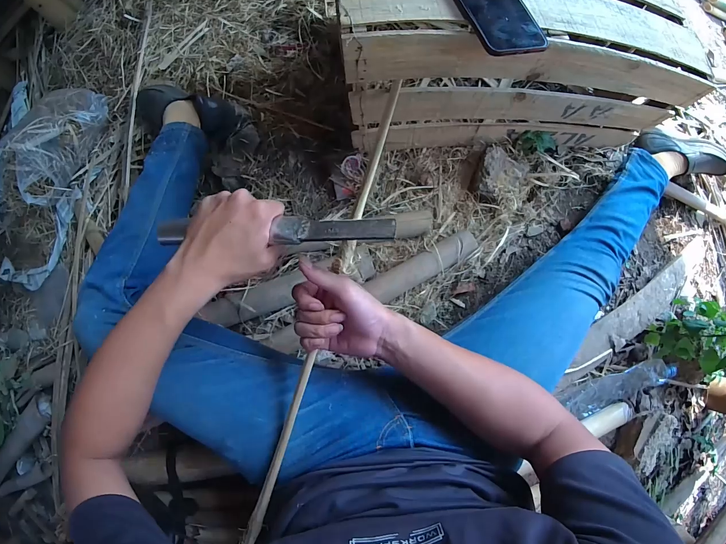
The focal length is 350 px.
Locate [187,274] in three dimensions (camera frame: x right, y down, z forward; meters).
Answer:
(-0.161, 0.003, 0.294)

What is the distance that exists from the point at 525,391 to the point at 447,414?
0.120 m

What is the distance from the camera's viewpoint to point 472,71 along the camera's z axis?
36.6cm

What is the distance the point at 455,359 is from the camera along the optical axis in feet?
1.191

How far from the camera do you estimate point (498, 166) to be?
0.580m

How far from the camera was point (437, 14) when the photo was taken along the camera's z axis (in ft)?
0.947

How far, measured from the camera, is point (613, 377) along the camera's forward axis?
0.541m

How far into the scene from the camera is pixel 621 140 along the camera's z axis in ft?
1.899

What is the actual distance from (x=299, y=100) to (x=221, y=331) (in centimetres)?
48.4

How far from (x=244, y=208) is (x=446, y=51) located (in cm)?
27.5

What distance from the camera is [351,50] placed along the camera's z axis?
0.323m

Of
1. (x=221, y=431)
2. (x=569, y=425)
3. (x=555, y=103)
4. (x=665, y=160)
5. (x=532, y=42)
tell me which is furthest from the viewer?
(x=665, y=160)

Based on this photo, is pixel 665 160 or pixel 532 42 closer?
pixel 532 42

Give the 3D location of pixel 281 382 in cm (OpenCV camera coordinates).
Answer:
(-10.3, 13.7, 41.7)

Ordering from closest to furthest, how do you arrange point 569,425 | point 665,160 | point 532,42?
point 532,42, point 569,425, point 665,160

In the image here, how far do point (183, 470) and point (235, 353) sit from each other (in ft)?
1.095

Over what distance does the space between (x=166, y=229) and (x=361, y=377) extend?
1.016 feet

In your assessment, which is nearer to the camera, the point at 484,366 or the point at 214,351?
the point at 484,366

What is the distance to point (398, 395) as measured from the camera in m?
0.422

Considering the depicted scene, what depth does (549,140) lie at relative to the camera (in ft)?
1.846

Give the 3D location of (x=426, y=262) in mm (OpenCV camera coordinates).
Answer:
(104, -15, 574)

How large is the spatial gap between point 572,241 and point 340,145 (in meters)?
0.458

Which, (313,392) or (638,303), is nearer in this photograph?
(313,392)
